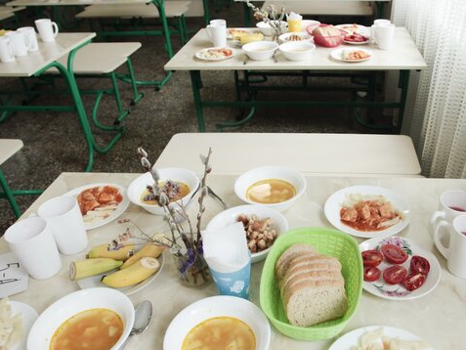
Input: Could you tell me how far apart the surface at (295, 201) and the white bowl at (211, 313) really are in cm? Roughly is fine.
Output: Approx. 38 cm.
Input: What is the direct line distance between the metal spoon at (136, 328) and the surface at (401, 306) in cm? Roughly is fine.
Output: Approx. 46 cm.
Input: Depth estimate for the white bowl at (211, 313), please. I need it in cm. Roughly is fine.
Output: Approx. 89 cm.
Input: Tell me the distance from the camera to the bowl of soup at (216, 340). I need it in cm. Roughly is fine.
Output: Approx. 86 cm.
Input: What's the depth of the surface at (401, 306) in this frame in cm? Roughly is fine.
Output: Approx. 92 cm.
